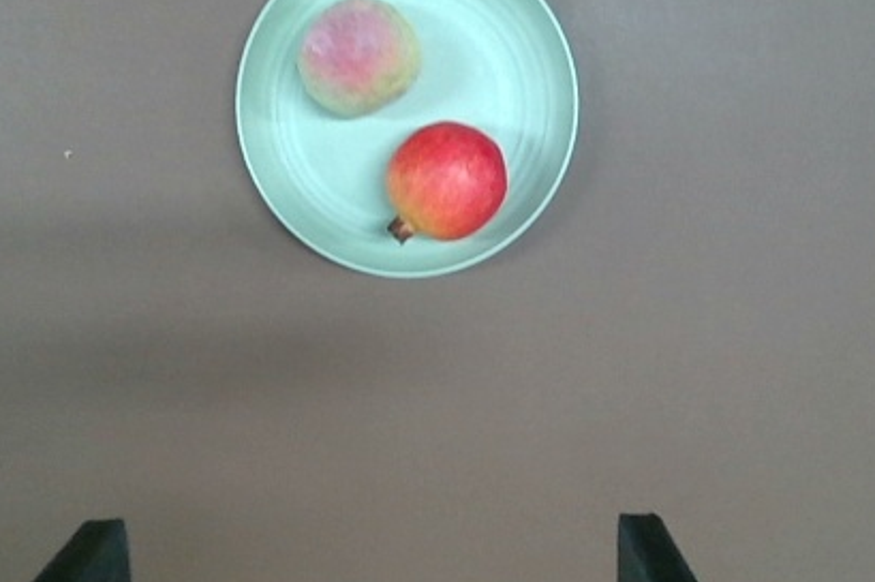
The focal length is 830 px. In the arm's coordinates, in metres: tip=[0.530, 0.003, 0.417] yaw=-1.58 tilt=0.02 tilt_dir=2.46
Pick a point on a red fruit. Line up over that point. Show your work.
Red fruit: pixel (446, 176)
Spot straight below the gripper: (416, 239)
Offset right in the picture ≈ 0.021 m
Offset up in the picture ≈ 0.047 m
Picture right, in the arm's axes = (cos(yaw), sin(yaw)) = (cos(-1.58), sin(-1.58)) = (-0.009, -1.000)
Picture up, in the arm's axes = (-sin(yaw), cos(yaw)) = (1.000, -0.009)
Move = offset right × picture right + offset up × picture up = 0.021 × (-0.009, -1.000) + 0.047 × (1.000, -0.009) = (0.047, -0.021) m
Goal = tip + move = (0.530, 0.003) + (0.047, -0.021) = (0.577, -0.018) m
Length of the move = √(0.047² + (-0.021)²) = 0.051 m
Lined up before the move (within 0.02 m)? 0.051 ≥ 0.02, so no
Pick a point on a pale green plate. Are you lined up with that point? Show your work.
Pale green plate: pixel (497, 73)
Spot straight below the gripper: (416, 239)
Offset right in the picture ≈ 0.057 m
Offset up in the picture ≈ 0.112 m
Picture right, in the arm's axes = (cos(yaw), sin(yaw)) = (cos(-1.58), sin(-1.58)) = (-0.009, -1.000)
Picture up, in the arm's axes = (-sin(yaw), cos(yaw)) = (1.000, -0.009)
Move = offset right × picture right + offset up × picture up = 0.057 × (-0.009, -1.000) + 0.112 × (1.000, -0.009) = (0.111, -0.058) m
Goal = tip + move = (0.530, 0.003) + (0.111, -0.058) = (0.641, -0.055) m
Length of the move = √(0.111² + (-0.058)²) = 0.125 m
Lined up (within 0.02 m)? 0.125 ≥ 0.02, so no
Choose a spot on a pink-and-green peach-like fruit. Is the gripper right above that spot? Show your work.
Pink-and-green peach-like fruit: pixel (360, 52)
Spot straight below the gripper: (416, 239)
Offset right in the picture ≈ -0.030 m
Offset up in the picture ≈ 0.122 m
Picture right, in the arm's axes = (cos(yaw), sin(yaw)) = (cos(-1.58), sin(-1.58)) = (-0.009, -1.000)
Picture up, in the arm's axes = (-sin(yaw), cos(yaw)) = (1.000, -0.009)
Move = offset right × picture right + offset up × picture up = -0.030 × (-0.009, -1.000) + 0.122 × (1.000, -0.009) = (0.122, 0.029) m
Goal = tip + move = (0.530, 0.003) + (0.122, 0.029) = (0.652, 0.032) m
Length of the move = √(0.122² + 0.029²) = 0.125 m
Lined up (within 0.02 m)? 0.125 ≥ 0.02, so no
